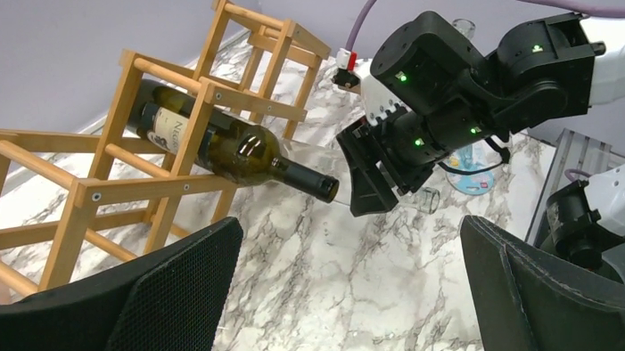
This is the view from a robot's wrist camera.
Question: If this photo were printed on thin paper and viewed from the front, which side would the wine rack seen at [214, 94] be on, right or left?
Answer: left

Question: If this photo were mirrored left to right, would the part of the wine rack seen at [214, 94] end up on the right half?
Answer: yes

